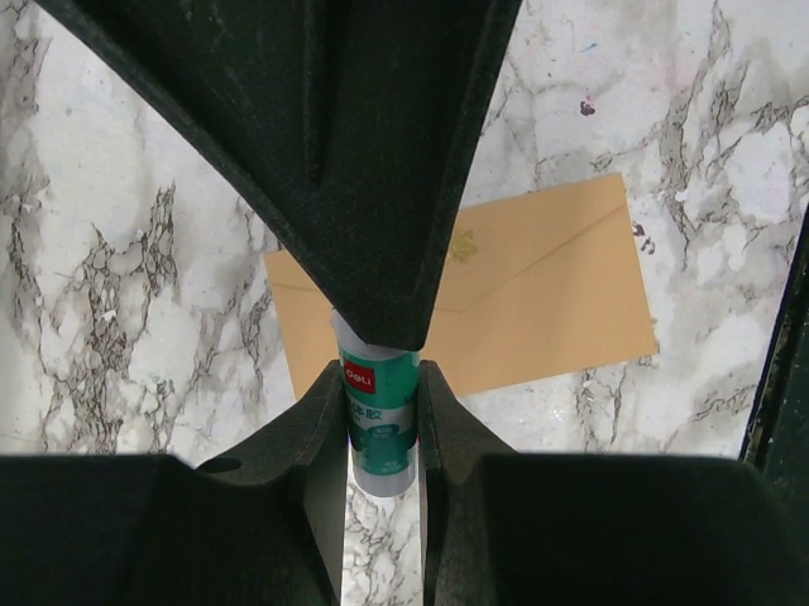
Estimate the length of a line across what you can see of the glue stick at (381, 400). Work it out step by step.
Physical size ≈ 1.7 cm
Endpoints: (348, 405), (414, 396)
Size in the image = √((414 − 348)² + (405 − 396)²) = 67 px
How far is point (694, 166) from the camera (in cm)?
29.3
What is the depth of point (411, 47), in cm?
6.8
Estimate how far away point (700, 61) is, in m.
0.291
